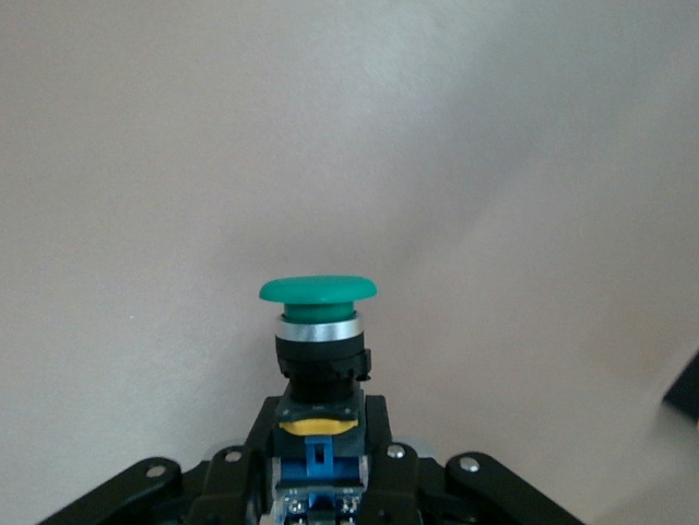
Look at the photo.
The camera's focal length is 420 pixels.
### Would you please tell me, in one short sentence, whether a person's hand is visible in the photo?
No, there is no hand visible.

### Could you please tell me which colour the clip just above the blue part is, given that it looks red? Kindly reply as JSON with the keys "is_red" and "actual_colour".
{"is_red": false, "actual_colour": "yellow"}

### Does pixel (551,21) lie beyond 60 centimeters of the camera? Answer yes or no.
no

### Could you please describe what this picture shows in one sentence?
A green mushroom-shaped push button with a silver collar and a black, blue and yellow body stands between black gripper parts, against a plain pale grey surface.

